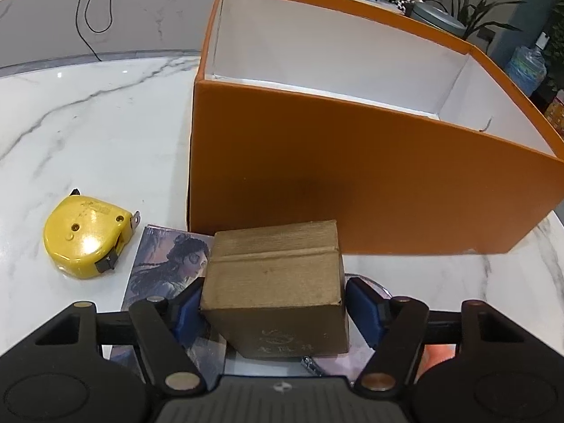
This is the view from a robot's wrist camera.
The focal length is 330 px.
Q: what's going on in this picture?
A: a black gripper has a small brown box between its fingers, with a tape measure, a picture card and a large orange open-topped box on the white veined surface around it.
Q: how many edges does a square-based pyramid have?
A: eight edges
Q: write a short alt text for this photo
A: a robot gripper holds a small cardboard box in front of a bigger open box on a marble-look table.
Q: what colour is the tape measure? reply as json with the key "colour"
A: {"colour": "yellow"}
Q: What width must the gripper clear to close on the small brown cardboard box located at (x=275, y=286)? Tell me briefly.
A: Best guess: 2.2 inches.
